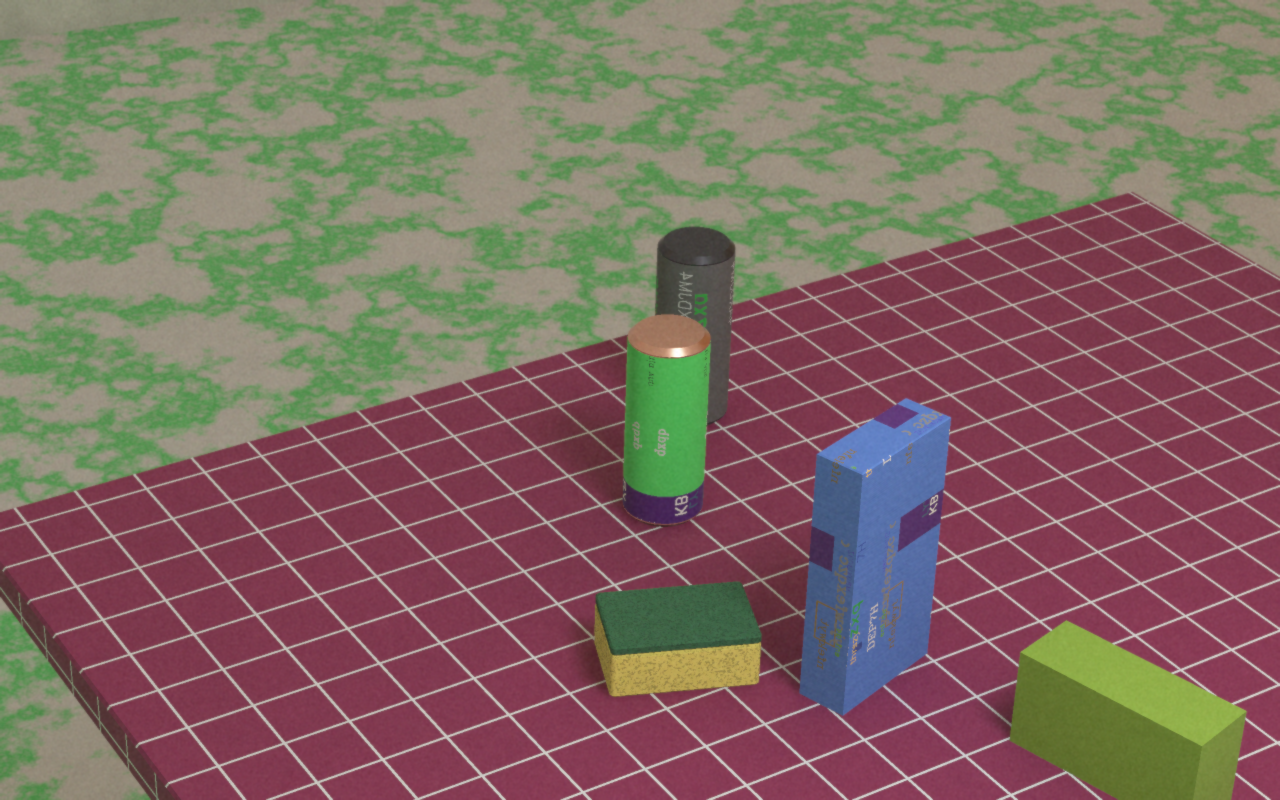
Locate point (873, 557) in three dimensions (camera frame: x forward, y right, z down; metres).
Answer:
(1.563, 0.135, 0.091)

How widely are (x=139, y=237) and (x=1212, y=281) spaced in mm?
1767

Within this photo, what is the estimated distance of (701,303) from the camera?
183.2 cm

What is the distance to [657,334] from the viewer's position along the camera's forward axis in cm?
172.4

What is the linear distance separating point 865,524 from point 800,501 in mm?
267

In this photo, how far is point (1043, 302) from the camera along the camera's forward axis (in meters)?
2.061

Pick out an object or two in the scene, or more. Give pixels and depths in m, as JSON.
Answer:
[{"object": "box", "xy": [873, 554], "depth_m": 1.562}, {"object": "block", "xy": [1123, 721], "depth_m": 1.520}]

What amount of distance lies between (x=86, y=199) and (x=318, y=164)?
0.318 m

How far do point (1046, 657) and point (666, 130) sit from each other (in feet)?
7.647

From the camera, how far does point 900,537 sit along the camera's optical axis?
1580mm

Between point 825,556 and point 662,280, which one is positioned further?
point 662,280

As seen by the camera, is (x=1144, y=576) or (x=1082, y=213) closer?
(x=1144, y=576)

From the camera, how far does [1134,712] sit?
151.2 centimetres

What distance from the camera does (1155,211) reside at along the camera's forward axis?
7.222ft

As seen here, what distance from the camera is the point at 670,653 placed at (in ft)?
5.264

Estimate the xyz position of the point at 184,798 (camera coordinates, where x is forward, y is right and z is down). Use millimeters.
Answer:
(1522, -256, 224)

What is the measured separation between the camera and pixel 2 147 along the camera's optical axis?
3.706m

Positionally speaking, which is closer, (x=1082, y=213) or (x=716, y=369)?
(x=716, y=369)
